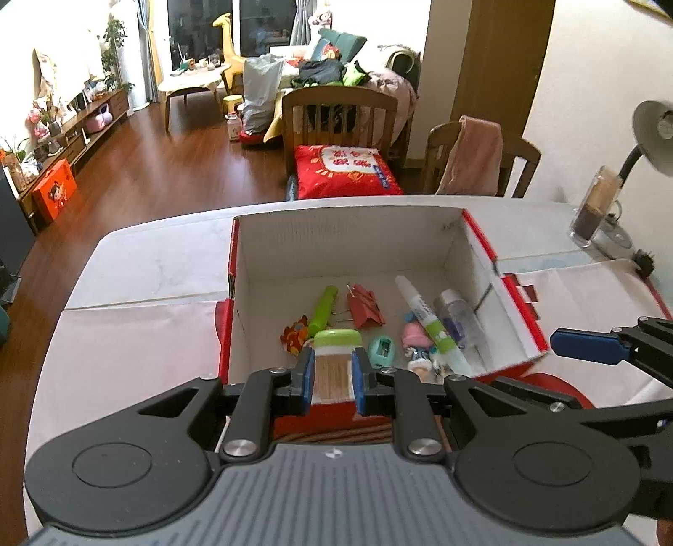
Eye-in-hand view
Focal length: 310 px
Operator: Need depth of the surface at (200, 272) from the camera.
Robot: about 41.5 cm
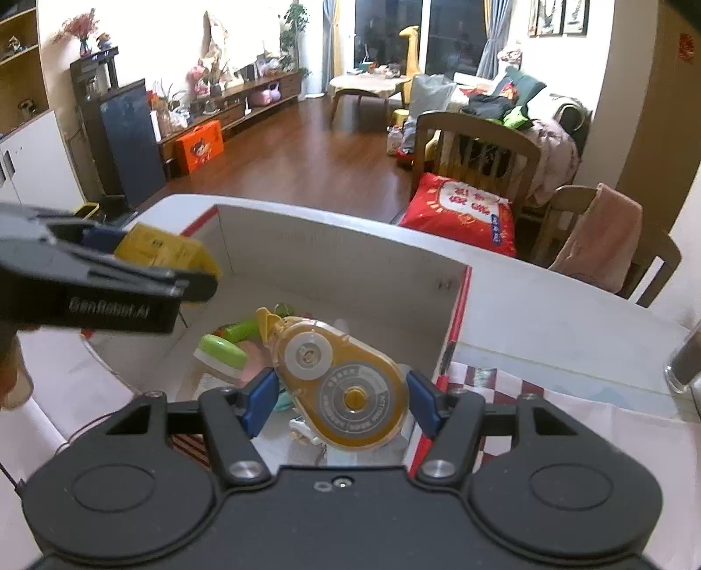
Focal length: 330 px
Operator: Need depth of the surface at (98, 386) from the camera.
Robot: about 28.6 cm
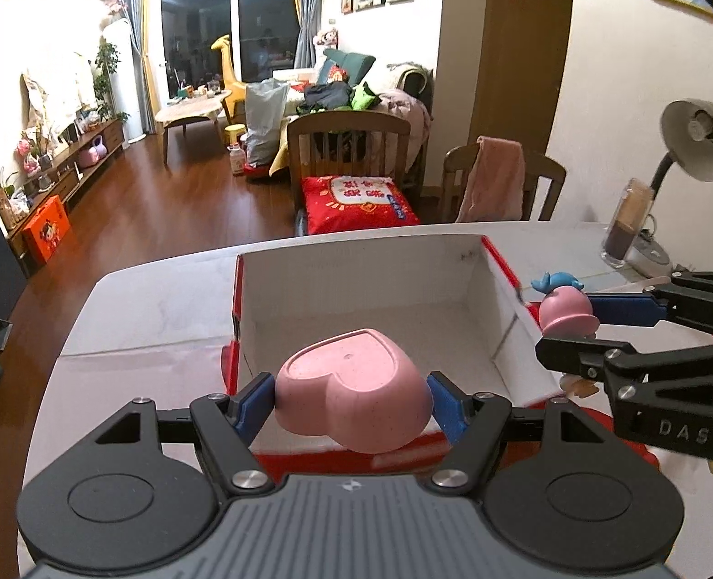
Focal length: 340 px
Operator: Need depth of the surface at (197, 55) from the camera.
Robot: about 332.6 cm
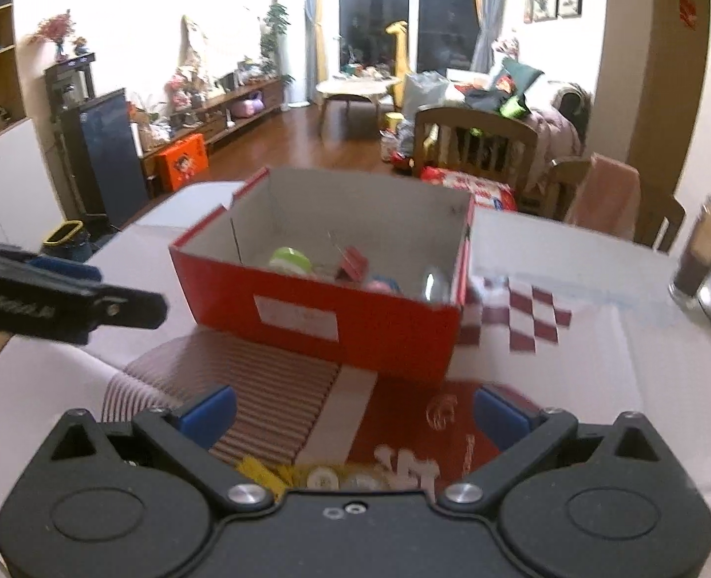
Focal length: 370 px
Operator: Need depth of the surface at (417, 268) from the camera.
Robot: about 46.5 cm
